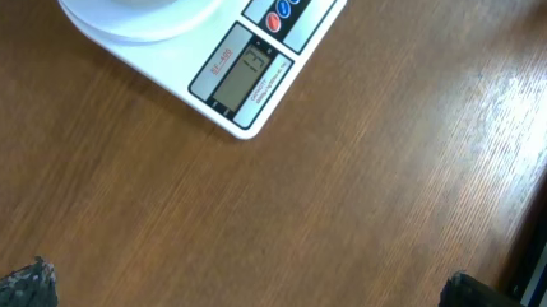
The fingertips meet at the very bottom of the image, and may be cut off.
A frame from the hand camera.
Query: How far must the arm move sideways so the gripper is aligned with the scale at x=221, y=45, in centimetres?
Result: left: 2.5 centimetres
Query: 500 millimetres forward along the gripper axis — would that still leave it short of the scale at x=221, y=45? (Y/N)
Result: N
